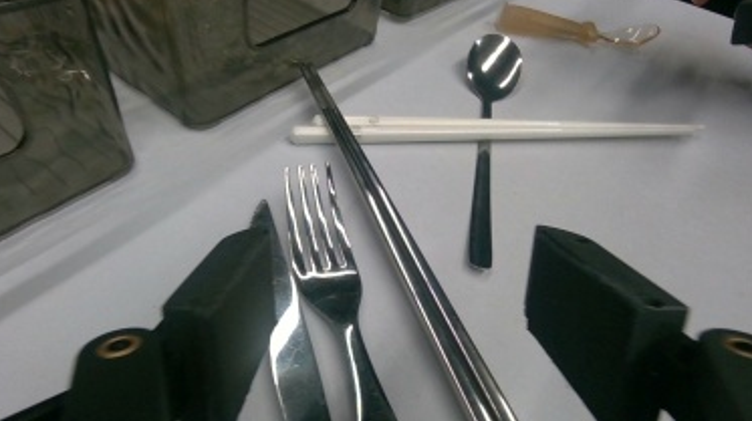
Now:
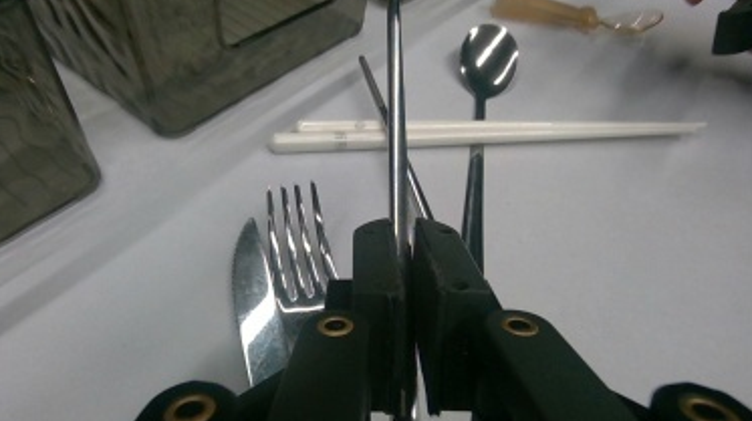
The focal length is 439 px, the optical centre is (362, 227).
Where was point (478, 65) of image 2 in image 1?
[484, 70]
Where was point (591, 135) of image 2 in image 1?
[595, 134]
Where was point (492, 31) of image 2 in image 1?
[497, 40]
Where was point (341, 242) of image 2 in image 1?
[356, 223]
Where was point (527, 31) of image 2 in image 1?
[530, 43]
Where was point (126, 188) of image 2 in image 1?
[156, 172]
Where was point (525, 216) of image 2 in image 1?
[531, 204]
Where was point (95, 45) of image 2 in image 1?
[133, 44]
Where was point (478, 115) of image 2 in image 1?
[485, 115]
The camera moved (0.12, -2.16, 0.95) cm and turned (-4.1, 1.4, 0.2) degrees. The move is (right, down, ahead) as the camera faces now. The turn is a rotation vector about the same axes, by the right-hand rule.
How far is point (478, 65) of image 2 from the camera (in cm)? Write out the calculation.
Same point in image 1: (484, 70)
Lens distortion: small
Corrected for the turn = (484, 70) rotated by (4.1, -1.4, -0.2) degrees = (475, 34)
Disparity in y = 34 - 65 = -31 px
Pixels from centre = 34 - 227 = -193 px
Depth = (focal length * move down - pixels from centre * move ahead) / disparity = (439 * (-2.16) - (-193) * 0.95) / (-31) = (-948.24 - (-183.35)) / (-31) = -764.89 / (-31) = 24.7 cm
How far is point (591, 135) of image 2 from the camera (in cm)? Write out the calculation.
Same point in image 1: (595, 134)
Lens distortion: small
Corrected for the turn = (595, 134) rotated by (4.1, -1.4, -0.2) degrees = (585, 101)
Disparity in y = 101 - 135 = -34 px
Pixels from centre = 101 - 227 = -126 px
Depth = (focal length * move down - pixels from centre * move ahead) / disparity = (439 * (-2.16) - (-126) * 0.95) / (-34) = (-948.24 - (-119.7)) / (-34) = -828.54 / (-34) = 24.4 cm
